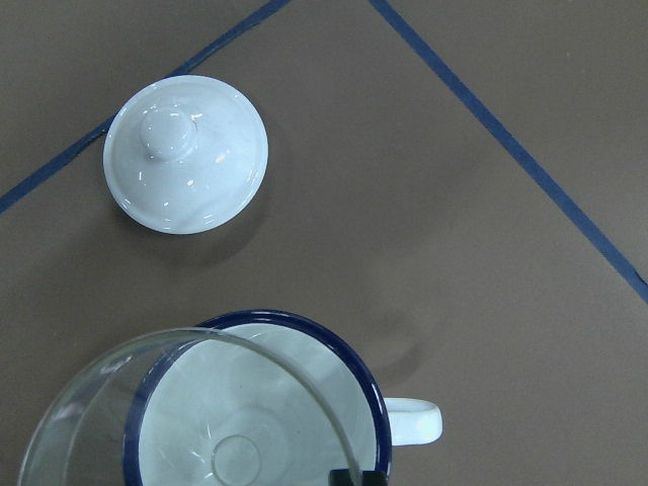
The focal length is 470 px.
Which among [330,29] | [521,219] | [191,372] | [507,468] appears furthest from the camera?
[330,29]

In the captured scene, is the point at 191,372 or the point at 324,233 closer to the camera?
the point at 191,372

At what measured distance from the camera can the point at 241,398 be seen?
0.210 m

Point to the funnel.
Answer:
(182, 404)

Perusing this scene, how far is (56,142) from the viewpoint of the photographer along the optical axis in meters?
0.322

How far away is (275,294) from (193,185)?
8.4cm

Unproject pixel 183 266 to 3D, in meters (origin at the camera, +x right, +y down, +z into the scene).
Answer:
(-0.091, 0.014, 0.304)

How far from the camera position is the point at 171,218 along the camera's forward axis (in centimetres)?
29.2

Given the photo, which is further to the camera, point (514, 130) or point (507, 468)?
point (514, 130)

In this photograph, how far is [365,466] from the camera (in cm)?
19.3

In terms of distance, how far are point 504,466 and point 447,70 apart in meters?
0.253

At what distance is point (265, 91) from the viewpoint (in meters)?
0.323

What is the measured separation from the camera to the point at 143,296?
0.988ft

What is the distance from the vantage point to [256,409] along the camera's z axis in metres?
0.210

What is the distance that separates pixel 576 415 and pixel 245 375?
7.95 inches

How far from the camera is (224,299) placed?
29.9cm

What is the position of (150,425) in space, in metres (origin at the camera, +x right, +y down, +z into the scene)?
(-0.075, 0.078, 0.204)

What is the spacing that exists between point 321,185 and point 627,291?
0.201 metres
